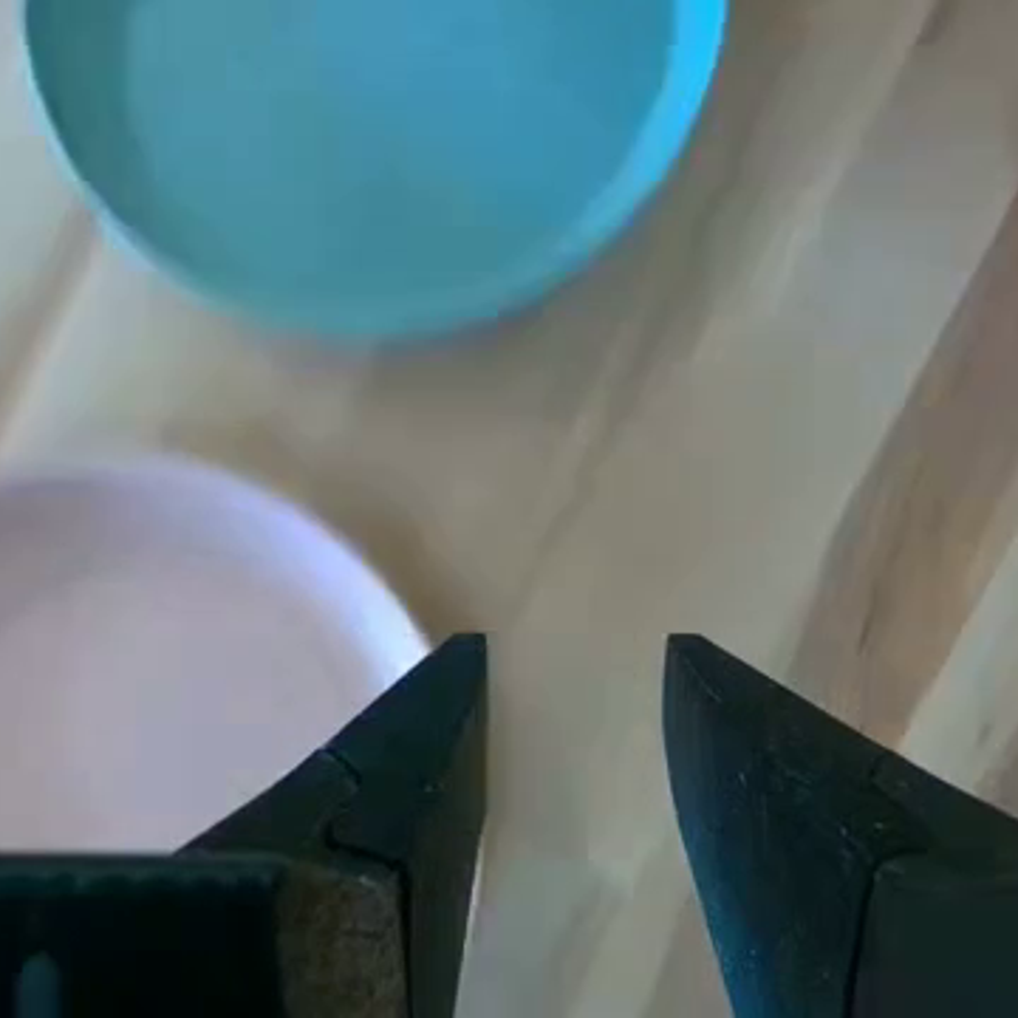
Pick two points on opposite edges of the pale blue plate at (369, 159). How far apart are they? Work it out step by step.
Physical size ≈ 15.9 cm
Edges: (74, 172), (665, 172)
Size in the image = 665 − 74 = 591 px
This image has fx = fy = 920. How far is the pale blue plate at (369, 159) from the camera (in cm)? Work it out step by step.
Depth = focal length × physical size / size in the image = 920 × 15.9 / 591 = 24.8 cm
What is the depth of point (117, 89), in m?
0.26
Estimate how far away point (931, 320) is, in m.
0.25
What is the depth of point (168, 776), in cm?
26.7
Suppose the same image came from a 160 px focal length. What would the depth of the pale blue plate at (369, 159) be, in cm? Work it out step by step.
Depth = focal length × physical size / size in the image = 160 × 15.9 / 591 = 4.3 cm
